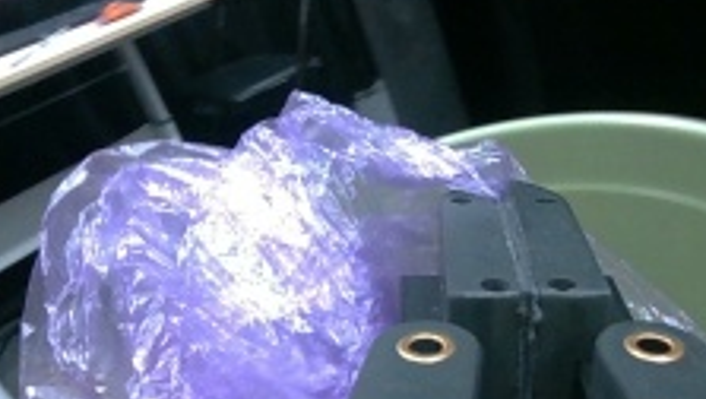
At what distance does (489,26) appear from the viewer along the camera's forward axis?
1.34 meters

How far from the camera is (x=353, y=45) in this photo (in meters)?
2.32

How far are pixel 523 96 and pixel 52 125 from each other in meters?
1.36

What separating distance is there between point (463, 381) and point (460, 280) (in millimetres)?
21

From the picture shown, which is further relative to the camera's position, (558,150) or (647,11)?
(647,11)

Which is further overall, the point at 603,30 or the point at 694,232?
the point at 603,30

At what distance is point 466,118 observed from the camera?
1563 millimetres

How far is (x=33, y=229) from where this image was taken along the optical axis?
191.7 centimetres

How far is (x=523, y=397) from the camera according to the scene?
0.281 ft

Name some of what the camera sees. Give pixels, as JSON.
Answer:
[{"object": "bag", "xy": [201, 280]}]

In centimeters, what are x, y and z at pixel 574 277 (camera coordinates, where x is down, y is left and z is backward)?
(1.0, -2.9, -8.7)

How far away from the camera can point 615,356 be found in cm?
7.2

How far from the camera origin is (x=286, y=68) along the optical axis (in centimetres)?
213.9

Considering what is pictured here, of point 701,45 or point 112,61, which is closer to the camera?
point 701,45

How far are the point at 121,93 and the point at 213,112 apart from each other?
29.6 centimetres

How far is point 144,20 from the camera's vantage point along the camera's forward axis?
1.61 m

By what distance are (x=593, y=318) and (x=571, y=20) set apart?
1203 mm

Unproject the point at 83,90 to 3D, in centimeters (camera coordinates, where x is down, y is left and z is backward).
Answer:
(-30.6, 75.0, -207.1)
